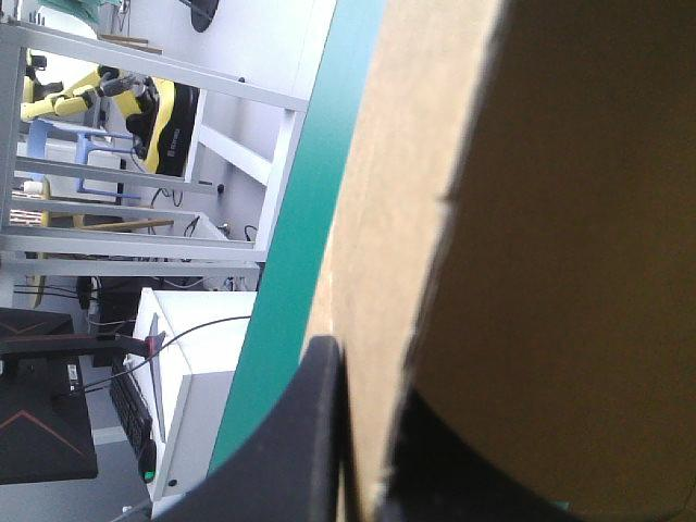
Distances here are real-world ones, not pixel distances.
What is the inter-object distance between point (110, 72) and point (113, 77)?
0.098ft

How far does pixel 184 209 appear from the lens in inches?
119.70

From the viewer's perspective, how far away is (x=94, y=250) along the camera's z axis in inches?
64.93

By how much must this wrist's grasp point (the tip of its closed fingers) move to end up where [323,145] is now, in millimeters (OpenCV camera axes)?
(-17, -103, 312)

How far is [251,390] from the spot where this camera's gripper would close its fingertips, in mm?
379

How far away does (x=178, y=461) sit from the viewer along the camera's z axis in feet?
4.401

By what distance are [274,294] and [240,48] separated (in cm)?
237.1

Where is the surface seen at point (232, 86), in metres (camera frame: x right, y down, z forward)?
(-0.369, -0.493, 1.797)

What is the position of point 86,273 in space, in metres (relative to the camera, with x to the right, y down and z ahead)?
(-0.831, 0.128, 1.755)

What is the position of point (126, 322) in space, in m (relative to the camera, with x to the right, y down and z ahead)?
(-0.800, 0.328, 2.002)

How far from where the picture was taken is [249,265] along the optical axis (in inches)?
81.80

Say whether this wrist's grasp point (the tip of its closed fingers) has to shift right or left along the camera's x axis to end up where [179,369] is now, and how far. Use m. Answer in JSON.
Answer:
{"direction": "left", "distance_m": 0.397}

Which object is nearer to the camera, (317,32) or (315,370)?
(315,370)

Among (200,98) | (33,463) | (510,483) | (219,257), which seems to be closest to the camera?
(510,483)

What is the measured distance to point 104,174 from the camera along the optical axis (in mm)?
2588

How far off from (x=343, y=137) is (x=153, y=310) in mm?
1274

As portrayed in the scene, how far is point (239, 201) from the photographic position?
2.531 m

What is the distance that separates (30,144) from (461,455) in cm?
389.4

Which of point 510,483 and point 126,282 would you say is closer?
point 510,483

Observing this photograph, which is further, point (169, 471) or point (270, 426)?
point (169, 471)

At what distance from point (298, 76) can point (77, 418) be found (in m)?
1.431

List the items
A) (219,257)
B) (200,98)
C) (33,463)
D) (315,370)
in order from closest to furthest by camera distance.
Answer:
(315,370)
(33,463)
(219,257)
(200,98)

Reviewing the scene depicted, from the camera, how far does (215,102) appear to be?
9.092 feet

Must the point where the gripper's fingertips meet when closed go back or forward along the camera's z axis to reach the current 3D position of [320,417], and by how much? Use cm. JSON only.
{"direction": "back", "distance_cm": 3.8}

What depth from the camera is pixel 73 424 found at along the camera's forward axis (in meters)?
1.244

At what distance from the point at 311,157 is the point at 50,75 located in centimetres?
307.1

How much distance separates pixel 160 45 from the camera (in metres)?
3.591
